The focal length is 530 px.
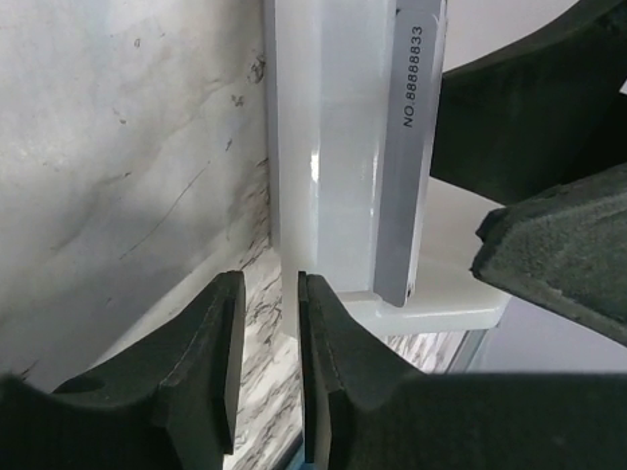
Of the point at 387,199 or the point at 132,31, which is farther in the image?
the point at 387,199

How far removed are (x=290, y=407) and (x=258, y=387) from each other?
0.135 feet

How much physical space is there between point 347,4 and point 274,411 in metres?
0.178

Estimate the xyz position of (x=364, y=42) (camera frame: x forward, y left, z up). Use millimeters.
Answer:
(121, -12, 45)

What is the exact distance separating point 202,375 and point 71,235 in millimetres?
49

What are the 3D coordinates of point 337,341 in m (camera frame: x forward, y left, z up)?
(0.093, -0.004, -0.019)

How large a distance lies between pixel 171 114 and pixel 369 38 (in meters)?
0.053

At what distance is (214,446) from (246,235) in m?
0.081

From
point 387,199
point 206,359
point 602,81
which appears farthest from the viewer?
point 602,81

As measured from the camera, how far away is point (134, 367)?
8.0 centimetres

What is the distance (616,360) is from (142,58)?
78.0 centimetres

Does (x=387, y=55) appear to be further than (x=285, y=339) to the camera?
No

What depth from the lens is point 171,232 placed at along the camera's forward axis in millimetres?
145

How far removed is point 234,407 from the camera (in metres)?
0.138

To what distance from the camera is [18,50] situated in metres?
0.094

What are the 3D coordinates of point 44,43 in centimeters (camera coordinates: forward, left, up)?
(9.8, 5.2, 3.7)

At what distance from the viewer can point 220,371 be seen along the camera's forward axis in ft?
0.384

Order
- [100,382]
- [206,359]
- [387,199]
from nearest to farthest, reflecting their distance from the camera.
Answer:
1. [100,382]
2. [206,359]
3. [387,199]

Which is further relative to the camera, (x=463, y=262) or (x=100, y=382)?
(x=463, y=262)

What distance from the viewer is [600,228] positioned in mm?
89

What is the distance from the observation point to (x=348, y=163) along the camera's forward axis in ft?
0.439

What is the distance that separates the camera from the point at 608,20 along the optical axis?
0.520 feet

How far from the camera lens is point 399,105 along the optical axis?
129 millimetres
